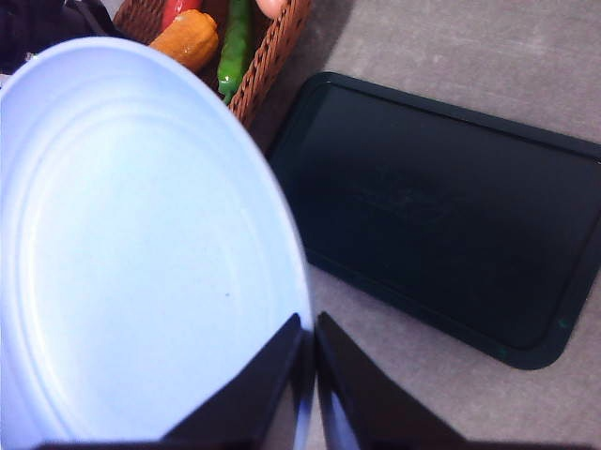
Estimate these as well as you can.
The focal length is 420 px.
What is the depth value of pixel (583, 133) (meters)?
0.299
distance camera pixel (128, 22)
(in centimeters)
42.4
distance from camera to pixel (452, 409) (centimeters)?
28.3
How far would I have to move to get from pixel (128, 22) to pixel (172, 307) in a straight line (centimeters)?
37.1
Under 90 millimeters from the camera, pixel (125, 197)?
no
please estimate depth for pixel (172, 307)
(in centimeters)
16.5
